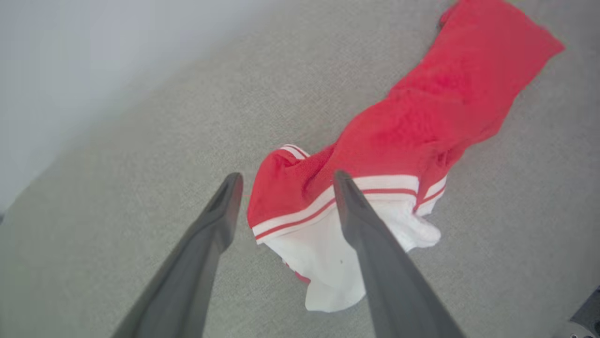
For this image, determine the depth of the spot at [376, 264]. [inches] It's roughly 2.6 inches from the lens.
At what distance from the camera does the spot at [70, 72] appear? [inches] The spot at [70, 72] sits about 15.2 inches away.
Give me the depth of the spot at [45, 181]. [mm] It's roughly 308 millimeters from the lens.
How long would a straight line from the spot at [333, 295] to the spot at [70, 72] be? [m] roughly 0.548 meters
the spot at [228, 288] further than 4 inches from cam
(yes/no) yes
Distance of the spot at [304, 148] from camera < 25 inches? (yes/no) yes
